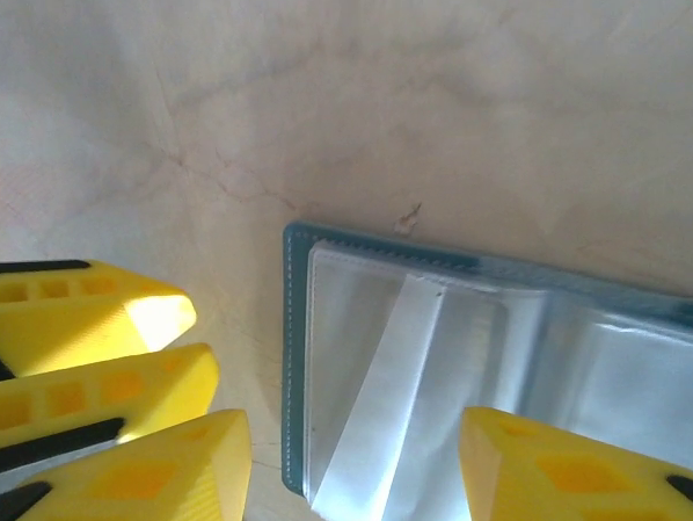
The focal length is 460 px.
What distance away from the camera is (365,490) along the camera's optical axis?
14.4 centimetres

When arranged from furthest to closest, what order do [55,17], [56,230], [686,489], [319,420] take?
[56,230], [55,17], [319,420], [686,489]

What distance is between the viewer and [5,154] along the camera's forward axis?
0.737 ft

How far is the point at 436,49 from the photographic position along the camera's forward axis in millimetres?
109

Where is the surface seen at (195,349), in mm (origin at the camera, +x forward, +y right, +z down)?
(133, -44, 26)

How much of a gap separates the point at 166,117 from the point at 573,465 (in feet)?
0.519

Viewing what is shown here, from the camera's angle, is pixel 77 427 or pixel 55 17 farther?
pixel 55 17

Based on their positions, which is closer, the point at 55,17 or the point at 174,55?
the point at 174,55

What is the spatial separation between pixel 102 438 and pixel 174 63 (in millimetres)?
118

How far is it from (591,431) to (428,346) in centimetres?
4.2

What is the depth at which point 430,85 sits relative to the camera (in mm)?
112

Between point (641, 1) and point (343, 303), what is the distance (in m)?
0.096

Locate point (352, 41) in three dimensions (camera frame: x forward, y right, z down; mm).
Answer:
(119, 2, -58)

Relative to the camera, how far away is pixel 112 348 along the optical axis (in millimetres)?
151

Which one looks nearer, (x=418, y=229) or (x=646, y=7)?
(x=646, y=7)

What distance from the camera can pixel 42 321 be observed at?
0.134m

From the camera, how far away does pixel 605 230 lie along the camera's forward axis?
0.101 m

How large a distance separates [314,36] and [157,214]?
0.095 m

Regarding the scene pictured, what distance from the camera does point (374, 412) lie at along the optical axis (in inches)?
5.30

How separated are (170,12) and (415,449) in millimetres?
157

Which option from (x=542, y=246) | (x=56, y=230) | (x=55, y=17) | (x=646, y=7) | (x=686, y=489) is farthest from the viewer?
(x=56, y=230)

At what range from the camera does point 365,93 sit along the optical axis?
121 mm

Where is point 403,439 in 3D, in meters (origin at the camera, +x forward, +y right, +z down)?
(0.131, 0.017, 0.051)
